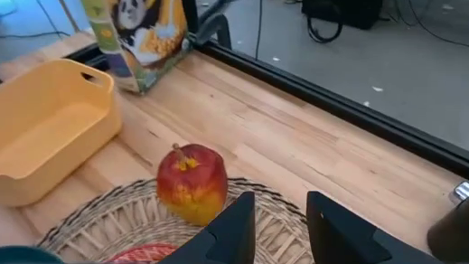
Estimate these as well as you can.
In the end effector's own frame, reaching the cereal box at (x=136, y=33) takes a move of 193 mm left, 68 mm up and 384 mm forward.
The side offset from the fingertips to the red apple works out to 73 mm left.
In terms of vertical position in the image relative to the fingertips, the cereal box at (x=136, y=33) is further up.
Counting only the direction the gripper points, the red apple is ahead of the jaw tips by 155 mm.
